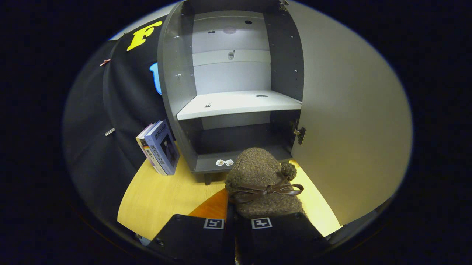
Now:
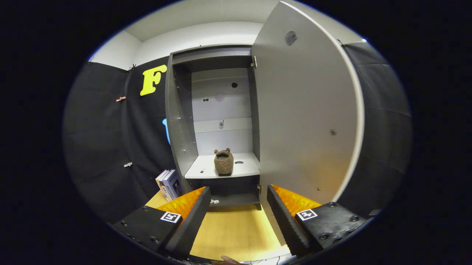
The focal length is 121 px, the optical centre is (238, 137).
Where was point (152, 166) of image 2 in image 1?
[137, 125]
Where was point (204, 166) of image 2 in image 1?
[210, 100]
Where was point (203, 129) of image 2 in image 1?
[205, 60]
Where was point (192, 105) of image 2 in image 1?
[193, 38]
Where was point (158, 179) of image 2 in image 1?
[139, 138]
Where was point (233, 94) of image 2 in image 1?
[247, 28]
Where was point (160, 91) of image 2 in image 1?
[151, 40]
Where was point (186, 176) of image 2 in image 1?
[179, 115]
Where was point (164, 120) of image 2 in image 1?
[154, 66]
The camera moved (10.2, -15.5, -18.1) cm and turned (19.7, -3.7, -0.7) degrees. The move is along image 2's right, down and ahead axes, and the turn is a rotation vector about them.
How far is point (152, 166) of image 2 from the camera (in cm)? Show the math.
Same point in image 1: (137, 125)
Lens distortion: too large to triangulate
Estimated depth: about 80.9 cm
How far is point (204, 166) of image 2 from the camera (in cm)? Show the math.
Same point in image 1: (210, 100)
Lens distortion: too large to triangulate
Estimated depth: about 55.8 cm
